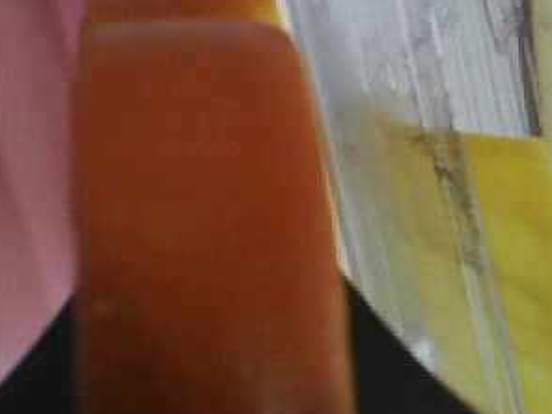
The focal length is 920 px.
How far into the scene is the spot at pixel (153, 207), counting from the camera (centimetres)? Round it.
7 cm
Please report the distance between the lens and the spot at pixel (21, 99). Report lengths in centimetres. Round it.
19 cm
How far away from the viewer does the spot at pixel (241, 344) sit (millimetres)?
69 mm
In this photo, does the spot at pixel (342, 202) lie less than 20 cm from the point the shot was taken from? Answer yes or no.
no
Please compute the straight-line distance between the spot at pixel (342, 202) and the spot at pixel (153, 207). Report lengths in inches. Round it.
8 in
